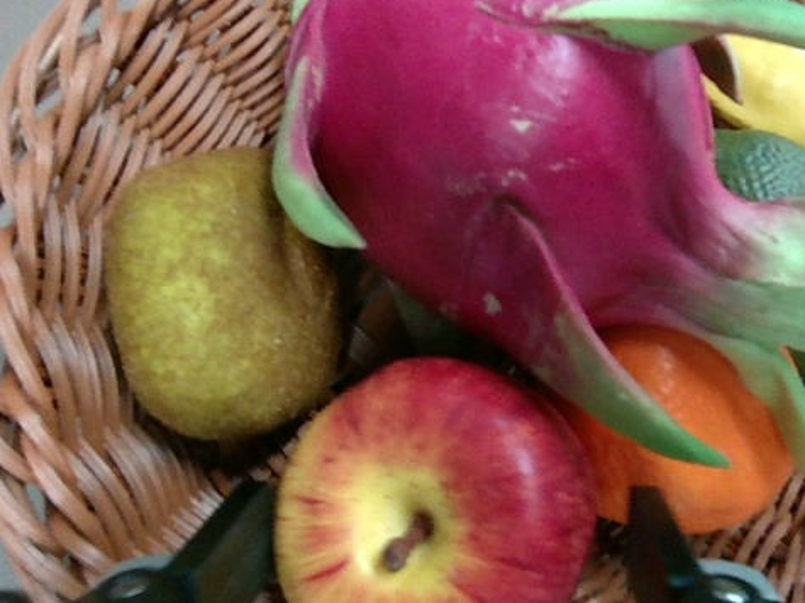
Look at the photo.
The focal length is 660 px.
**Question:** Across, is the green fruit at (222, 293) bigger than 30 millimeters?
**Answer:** yes

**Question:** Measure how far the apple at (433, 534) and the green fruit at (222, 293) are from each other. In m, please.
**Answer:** 0.066 meters

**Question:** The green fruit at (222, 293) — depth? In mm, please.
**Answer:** 137 millimeters

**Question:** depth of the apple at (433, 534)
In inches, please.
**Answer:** 5.3 inches

